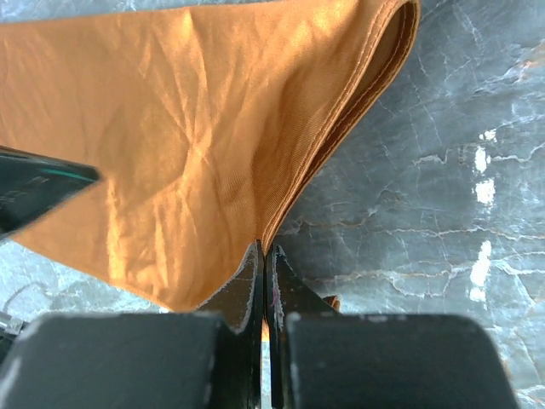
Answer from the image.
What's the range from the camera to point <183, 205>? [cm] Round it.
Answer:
26 cm
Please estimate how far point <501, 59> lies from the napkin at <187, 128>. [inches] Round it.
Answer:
7 in
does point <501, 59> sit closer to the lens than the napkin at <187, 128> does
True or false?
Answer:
true
